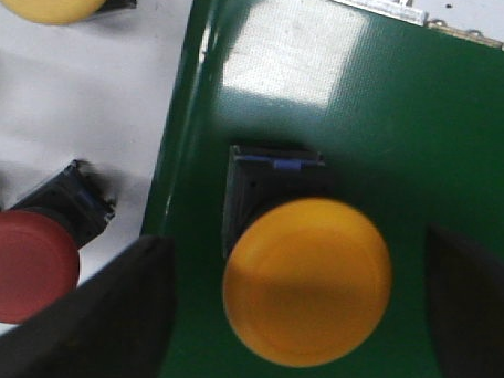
[request] From the camera's view, to which side is the red button at x=17, y=260 displaced from the gripper, right or left?
[A] right [B] left
[reply] [B] left
[request] In the camera view, does sliding the red button at x=17, y=260 toward the yellow button at x=306, y=287 mean moving it left or right?
[A] left [B] right
[reply] [B] right
